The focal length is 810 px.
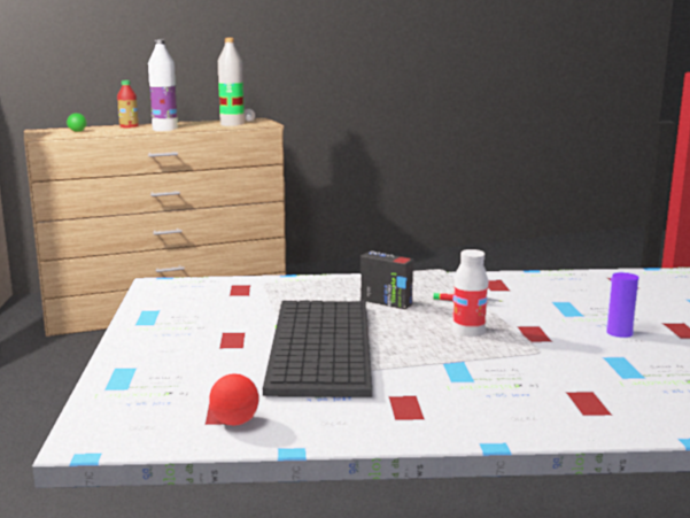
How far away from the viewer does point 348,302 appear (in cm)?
122.5

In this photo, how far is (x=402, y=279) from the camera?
1.221 meters

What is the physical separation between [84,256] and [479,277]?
81.06 inches

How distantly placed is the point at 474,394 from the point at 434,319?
0.786 feet

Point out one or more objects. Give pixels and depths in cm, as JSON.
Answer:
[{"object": "keyboard", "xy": [319, 350], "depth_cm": 105.0}, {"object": "ball", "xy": [233, 399], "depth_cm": 86.2}, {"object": "bottle", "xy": [470, 295], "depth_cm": 111.8}, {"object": "cylinder", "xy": [622, 304], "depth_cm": 112.6}]

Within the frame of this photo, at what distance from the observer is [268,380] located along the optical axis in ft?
3.164

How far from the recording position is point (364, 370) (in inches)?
39.16

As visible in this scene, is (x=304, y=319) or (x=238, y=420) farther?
(x=304, y=319)

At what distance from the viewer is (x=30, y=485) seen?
6.450 feet

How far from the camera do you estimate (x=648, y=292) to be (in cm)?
132.4

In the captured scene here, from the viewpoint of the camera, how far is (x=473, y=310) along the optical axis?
3.687ft

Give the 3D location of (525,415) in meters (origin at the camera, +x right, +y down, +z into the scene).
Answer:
(0.202, 0.175, 0.922)

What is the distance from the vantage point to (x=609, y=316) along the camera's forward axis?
3.759 ft

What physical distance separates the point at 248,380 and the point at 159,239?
6.969 feet

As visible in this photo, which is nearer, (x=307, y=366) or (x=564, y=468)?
(x=564, y=468)

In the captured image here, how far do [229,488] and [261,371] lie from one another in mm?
1042

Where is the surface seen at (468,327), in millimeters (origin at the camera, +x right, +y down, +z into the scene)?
(171, 95, 1131)
